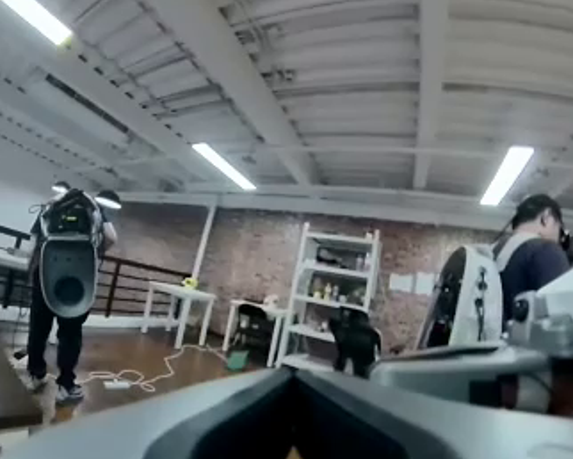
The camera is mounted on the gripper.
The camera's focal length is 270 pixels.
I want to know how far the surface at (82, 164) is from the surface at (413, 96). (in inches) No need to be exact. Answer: 216 inches
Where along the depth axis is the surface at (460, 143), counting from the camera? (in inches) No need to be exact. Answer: 99 inches
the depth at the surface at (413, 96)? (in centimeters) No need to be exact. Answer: 214 centimeters
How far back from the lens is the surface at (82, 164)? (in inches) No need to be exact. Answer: 172 inches
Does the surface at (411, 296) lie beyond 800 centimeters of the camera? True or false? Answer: False
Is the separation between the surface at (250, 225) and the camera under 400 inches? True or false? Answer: True
